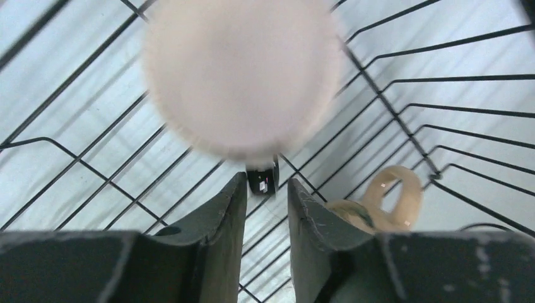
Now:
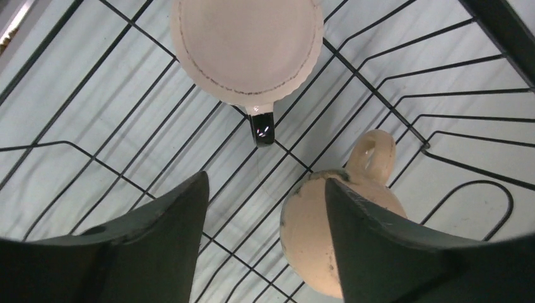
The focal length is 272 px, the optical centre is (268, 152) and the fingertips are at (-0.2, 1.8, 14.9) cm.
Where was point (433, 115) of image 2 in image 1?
[450, 148]
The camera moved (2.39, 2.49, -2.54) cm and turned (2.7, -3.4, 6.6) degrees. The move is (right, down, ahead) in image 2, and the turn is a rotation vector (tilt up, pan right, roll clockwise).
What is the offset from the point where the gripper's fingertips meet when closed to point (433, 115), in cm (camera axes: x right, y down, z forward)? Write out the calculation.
In image 1: (450, 148)
Lens distortion: small
With the camera's turn undone = (450, 148) rotated by (-2.7, 3.4, -6.6) degrees = (473, 138)
Parallax in x = 473 - 433 = 40 px
Pixels from centre = 473 - 268 = 205 px
Depth = (focal length * move right - pixels from centre * move ahead) / parallax = (272 * 2.39 - 205 * (-2.54)) / 40 = (650.08 - (-520.7)) / 40 = 1170.78 / 40 = 29.3 cm
Right of the camera = (x - centre x) * depth / focal length = (433 - 268) * 29.3 / 272 = 17.8 cm
Down from the camera = (y - centre y) * depth / focal length = (115 - 152) * 29.3 / 272 = -4.0 cm
Offset = (right, down, depth) - fingertips = (17.8, -4.0, 29.3) - (-0.2, 1.8, 14.9) = (18.0, -5.8, 14.4) cm
Between the fingers? no
